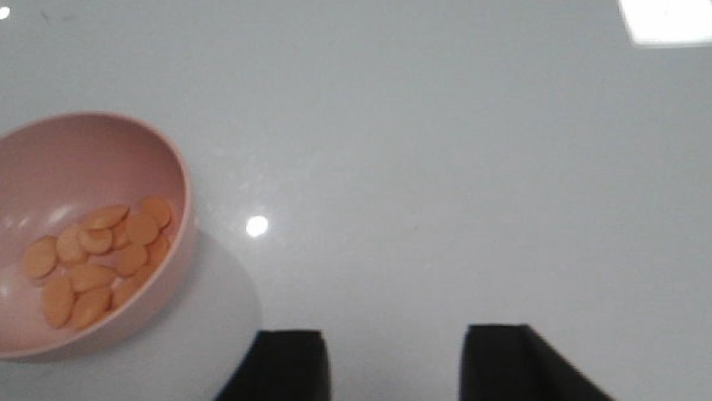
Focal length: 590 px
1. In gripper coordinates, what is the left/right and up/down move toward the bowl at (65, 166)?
Move the gripper 178 millimetres left and 23 millimetres down.
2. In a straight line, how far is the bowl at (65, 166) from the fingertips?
283 millimetres from the fingertips.
